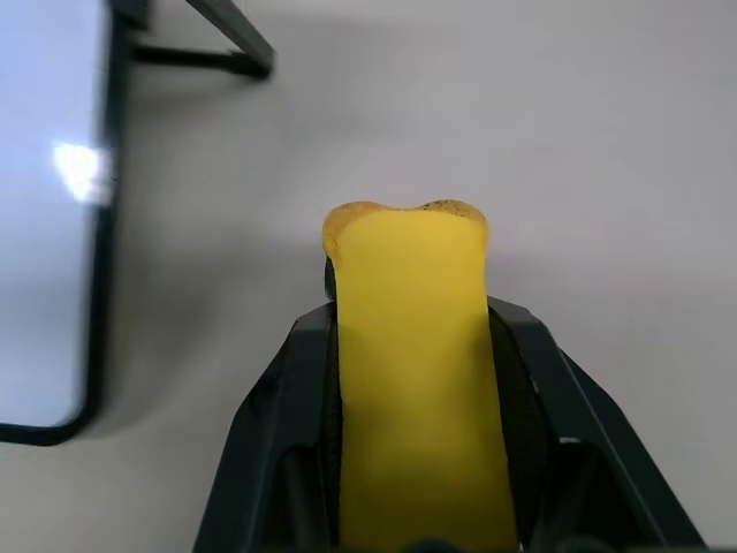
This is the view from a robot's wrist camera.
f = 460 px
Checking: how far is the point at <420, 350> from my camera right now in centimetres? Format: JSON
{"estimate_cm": 8.1}
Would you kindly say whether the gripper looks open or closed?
Closed on an object
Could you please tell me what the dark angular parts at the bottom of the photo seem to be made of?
Probably plastic
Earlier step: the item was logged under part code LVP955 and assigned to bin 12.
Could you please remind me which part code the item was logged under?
The item was logged under part code LVP955.
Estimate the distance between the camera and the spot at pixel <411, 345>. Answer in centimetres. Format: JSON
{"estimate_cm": 8.1}
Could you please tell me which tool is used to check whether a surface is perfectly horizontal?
A spirit level
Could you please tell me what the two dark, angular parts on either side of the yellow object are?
They appear to be the fingers of the gripper.
